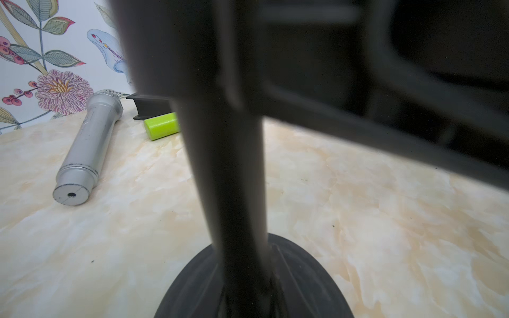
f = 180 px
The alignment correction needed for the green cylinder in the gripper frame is 5.4 in to the left and 0.1 in up.
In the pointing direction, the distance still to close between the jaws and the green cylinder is 7.8 in.
